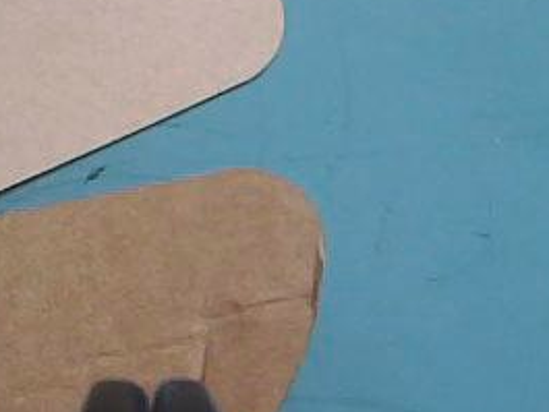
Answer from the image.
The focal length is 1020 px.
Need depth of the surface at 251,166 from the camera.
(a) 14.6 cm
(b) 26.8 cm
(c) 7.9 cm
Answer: (b)
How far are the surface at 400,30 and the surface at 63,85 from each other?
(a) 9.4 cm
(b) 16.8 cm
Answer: (a)
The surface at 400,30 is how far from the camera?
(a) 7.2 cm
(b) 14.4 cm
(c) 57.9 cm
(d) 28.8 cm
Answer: (d)
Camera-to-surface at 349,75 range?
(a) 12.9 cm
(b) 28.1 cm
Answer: (b)
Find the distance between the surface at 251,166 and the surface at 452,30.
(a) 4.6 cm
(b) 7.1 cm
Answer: (b)
